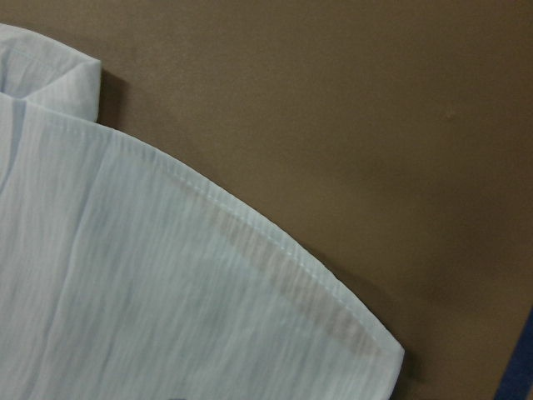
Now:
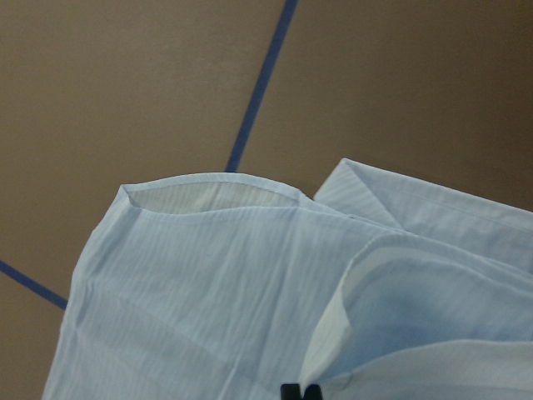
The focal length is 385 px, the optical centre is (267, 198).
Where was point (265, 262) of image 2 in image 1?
out of view
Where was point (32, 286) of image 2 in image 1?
out of view
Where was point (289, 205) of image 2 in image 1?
out of view
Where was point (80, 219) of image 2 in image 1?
out of view
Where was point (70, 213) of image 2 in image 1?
out of view
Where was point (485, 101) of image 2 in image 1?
out of view
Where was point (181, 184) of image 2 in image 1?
out of view
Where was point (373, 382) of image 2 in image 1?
out of view
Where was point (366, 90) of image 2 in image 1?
out of view
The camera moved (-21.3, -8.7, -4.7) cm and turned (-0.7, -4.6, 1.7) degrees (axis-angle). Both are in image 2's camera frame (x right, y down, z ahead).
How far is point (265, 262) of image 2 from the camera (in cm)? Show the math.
Match in image 1: out of view, so can't triangulate
Depth ≈ 29.8 cm
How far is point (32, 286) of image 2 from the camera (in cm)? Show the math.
Match in image 1: out of view, so can't triangulate
Depth ≈ 37.1 cm
